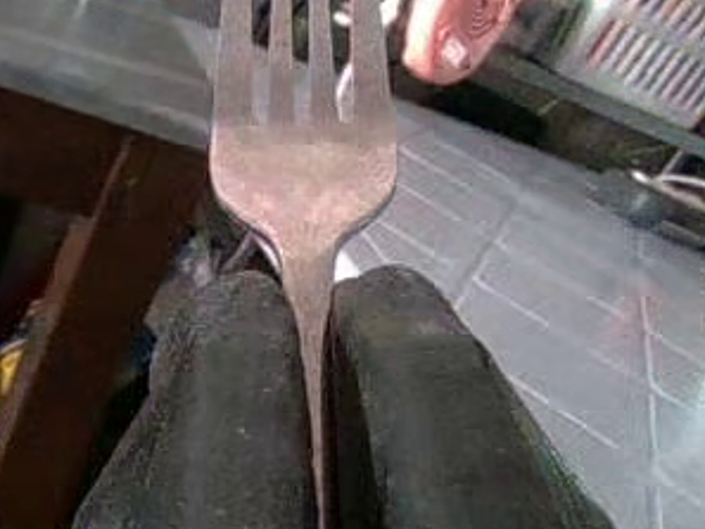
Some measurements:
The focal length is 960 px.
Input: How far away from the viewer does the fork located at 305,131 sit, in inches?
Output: 5.0 inches.
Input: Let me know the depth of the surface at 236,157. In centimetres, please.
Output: 12.3 centimetres.
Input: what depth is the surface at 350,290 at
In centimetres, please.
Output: 9.8 centimetres.
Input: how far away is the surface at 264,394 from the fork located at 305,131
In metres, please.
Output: 0.061 metres.
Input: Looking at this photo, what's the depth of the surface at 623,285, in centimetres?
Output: 72.4 centimetres.
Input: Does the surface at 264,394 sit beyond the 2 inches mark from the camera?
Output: Yes.
